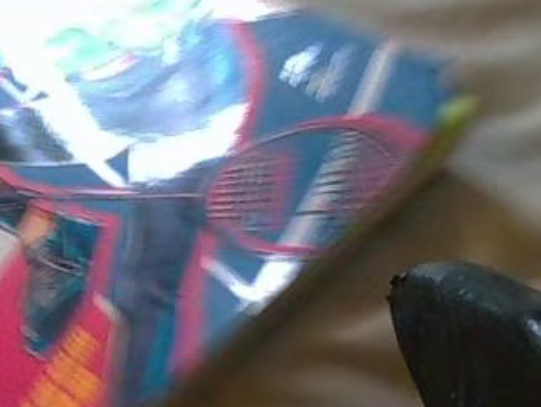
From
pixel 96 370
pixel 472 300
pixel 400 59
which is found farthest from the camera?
pixel 400 59

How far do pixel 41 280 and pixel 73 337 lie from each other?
20mm

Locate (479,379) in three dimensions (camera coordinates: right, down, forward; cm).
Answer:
(2.4, 2.1, 8.1)

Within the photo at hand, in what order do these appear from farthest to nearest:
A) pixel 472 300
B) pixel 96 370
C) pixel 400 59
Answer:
pixel 400 59
pixel 96 370
pixel 472 300

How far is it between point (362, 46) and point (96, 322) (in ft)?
0.317

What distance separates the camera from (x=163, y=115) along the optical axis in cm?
18.3

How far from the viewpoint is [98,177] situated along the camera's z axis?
0.574 ft

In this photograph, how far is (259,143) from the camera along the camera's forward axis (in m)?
0.170

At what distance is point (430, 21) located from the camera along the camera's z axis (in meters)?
0.205

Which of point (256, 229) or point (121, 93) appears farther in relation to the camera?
point (121, 93)

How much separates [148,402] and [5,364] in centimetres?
3.8

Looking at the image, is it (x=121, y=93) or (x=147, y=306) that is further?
(x=121, y=93)

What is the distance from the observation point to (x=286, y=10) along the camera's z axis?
198 millimetres

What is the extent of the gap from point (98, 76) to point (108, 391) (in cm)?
10.0

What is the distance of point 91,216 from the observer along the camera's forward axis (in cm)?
16.8

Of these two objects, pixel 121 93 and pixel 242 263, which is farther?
pixel 121 93

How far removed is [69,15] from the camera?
0.222 meters

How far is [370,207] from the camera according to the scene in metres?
0.154

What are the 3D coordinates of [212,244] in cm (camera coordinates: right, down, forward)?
(-1.4, 1.0, 15.5)

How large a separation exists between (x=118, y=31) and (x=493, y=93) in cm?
11.0

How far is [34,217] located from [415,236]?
9.6cm

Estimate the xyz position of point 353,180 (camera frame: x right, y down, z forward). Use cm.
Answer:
(1.8, -0.5, 15.7)

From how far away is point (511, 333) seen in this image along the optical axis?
0.076 metres
